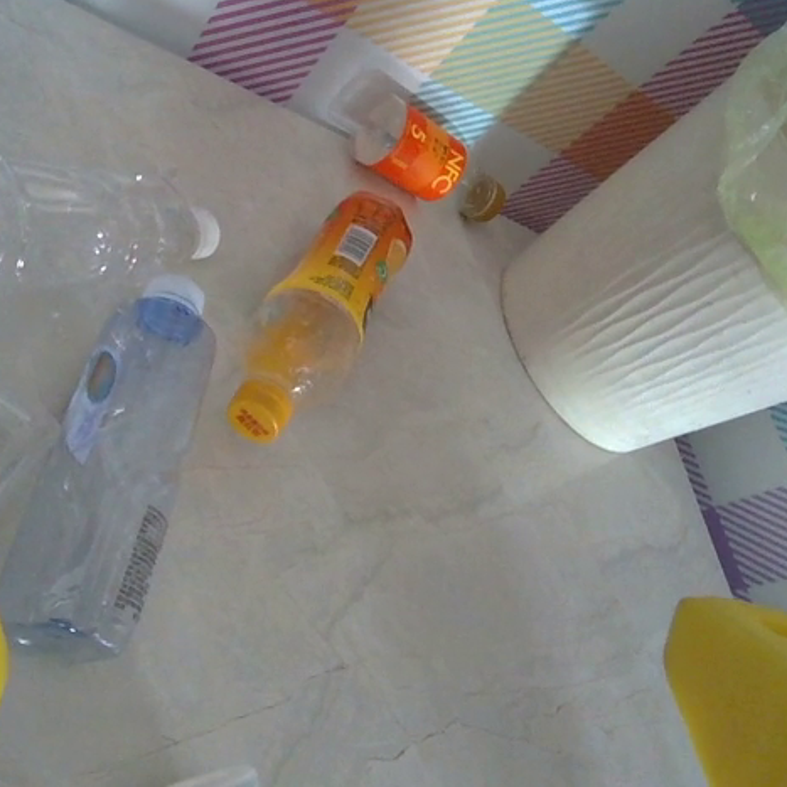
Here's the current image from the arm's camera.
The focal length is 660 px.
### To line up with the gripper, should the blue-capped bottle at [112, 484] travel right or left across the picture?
right

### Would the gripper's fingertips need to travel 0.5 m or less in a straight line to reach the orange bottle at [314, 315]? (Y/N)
Y

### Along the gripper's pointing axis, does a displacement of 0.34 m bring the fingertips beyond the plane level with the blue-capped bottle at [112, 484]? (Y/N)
Y

